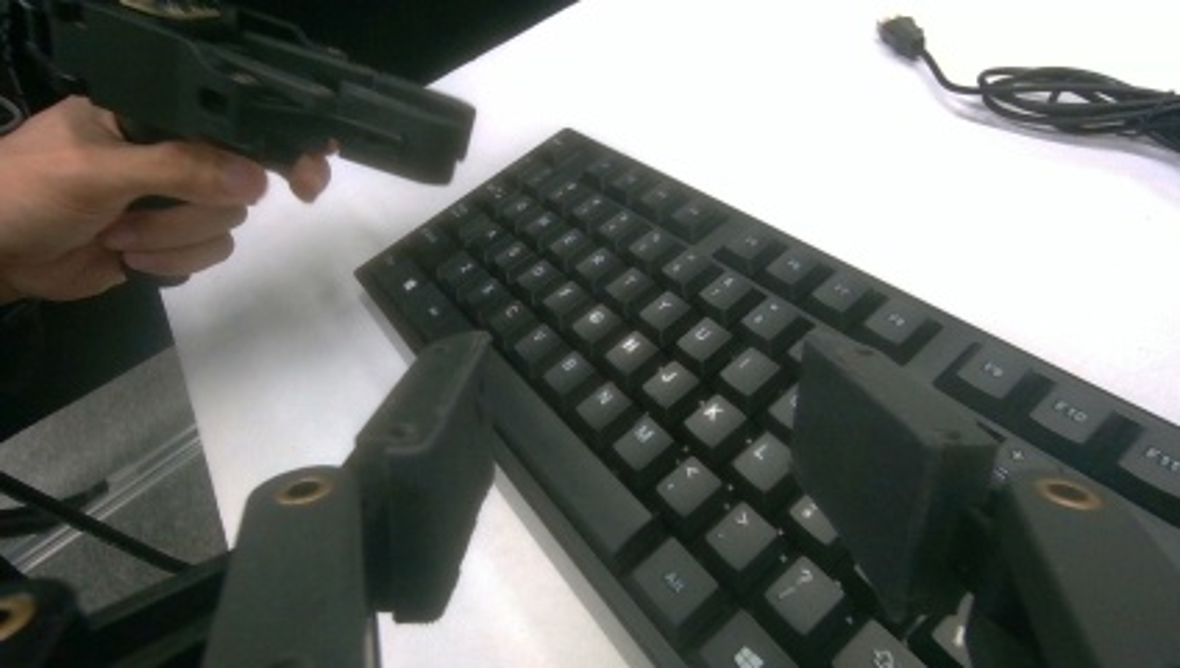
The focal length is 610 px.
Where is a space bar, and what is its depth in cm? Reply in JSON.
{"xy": [613, 521], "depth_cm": 16.1}
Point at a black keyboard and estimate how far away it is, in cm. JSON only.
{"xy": [649, 299], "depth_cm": 21.1}
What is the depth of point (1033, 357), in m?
0.159
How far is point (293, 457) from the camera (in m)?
0.229
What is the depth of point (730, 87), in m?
0.328
